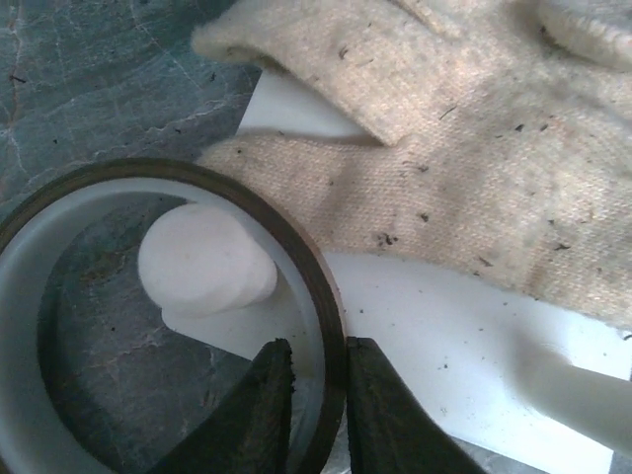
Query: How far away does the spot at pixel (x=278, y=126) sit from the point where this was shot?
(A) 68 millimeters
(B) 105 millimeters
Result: (B)
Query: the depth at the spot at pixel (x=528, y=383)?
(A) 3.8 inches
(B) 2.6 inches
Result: (A)
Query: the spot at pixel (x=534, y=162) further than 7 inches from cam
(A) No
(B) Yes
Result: (A)
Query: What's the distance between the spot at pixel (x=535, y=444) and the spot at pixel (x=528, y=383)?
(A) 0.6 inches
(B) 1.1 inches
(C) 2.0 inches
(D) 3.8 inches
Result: (A)
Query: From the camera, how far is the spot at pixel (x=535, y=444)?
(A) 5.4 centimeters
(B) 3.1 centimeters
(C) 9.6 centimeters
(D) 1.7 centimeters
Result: (C)
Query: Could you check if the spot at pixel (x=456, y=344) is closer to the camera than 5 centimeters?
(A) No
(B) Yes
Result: (A)
